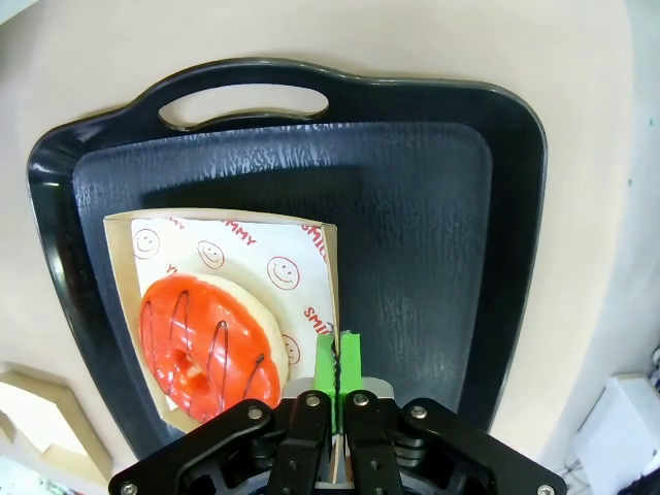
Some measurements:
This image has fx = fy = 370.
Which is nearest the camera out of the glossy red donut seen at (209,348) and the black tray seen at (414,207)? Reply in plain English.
Should be the glossy red donut.
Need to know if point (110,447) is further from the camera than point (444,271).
Yes
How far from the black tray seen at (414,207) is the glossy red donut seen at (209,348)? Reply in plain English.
I get 123 millimetres.
